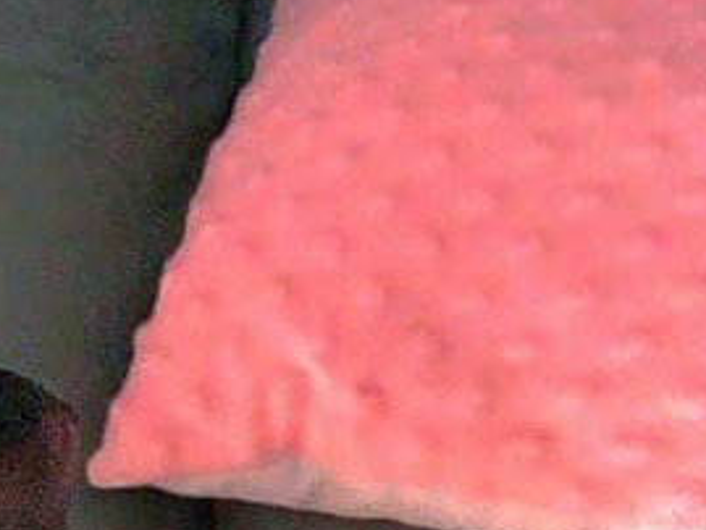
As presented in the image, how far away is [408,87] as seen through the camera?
1.035 feet

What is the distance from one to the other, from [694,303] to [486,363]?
52mm

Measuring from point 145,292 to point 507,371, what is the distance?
161mm

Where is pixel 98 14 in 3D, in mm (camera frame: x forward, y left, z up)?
(416, 97, 94)

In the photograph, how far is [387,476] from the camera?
10.72 inches

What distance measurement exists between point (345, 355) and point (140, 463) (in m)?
0.074

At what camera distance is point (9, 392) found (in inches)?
3.64

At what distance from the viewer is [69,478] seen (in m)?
0.102

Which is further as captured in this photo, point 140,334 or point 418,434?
point 140,334

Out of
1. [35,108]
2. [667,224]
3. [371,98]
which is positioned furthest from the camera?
[35,108]

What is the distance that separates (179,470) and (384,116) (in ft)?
0.387

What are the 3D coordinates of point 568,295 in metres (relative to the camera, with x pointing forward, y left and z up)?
(0.269, -0.054, -0.008)

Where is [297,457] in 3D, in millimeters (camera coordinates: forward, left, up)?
(284, 15, -52)

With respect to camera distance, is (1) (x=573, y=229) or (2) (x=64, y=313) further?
(2) (x=64, y=313)

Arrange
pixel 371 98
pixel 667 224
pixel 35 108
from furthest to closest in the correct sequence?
pixel 35 108
pixel 371 98
pixel 667 224

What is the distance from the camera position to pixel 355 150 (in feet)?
1.023

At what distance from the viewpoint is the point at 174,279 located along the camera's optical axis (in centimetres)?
33.0

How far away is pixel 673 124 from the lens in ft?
0.915

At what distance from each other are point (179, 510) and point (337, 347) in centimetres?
10.7

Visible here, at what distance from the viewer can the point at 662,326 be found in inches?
10.17

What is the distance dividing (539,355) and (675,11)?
10.5 cm

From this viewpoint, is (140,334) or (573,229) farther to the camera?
(140,334)

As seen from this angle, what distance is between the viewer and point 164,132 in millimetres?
421
